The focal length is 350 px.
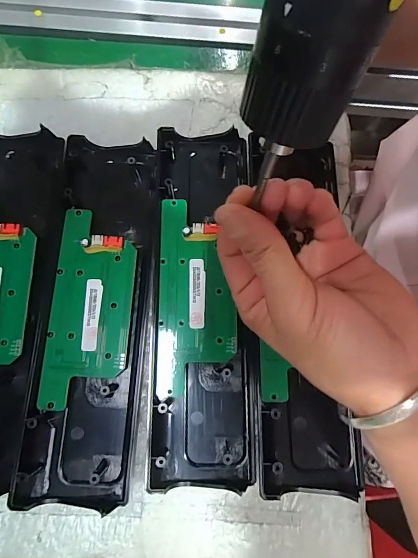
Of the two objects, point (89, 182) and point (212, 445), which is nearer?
point (212, 445)

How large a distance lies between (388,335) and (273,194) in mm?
80

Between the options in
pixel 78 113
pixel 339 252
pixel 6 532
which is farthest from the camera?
pixel 78 113

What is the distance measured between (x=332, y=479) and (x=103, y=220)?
236mm

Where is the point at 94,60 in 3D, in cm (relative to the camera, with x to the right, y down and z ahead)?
(-10.1, -19.3, 30.5)

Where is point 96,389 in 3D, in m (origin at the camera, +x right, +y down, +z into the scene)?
(-0.076, 0.075, 0.235)

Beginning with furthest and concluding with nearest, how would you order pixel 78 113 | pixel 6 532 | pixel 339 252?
pixel 78 113, pixel 6 532, pixel 339 252

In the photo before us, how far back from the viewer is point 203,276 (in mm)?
246

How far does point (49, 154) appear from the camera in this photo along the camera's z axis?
0.269 m

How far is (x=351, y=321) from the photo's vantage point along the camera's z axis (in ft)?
0.486

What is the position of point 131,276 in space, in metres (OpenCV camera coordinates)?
(-0.055, -0.002, 0.248)

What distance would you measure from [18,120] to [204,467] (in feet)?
0.981

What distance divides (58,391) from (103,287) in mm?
74

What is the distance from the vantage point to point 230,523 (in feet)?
0.733

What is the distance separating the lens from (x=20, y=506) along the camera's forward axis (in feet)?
0.672

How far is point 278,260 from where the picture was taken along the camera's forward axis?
0.148 metres

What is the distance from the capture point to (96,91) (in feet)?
0.938

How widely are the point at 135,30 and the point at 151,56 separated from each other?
32 mm

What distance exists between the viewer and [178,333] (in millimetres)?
238

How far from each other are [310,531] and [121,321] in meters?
0.183

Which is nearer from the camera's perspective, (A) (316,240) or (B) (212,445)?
(A) (316,240)

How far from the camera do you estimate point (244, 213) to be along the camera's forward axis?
14.7cm

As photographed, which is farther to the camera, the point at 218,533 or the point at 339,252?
the point at 218,533
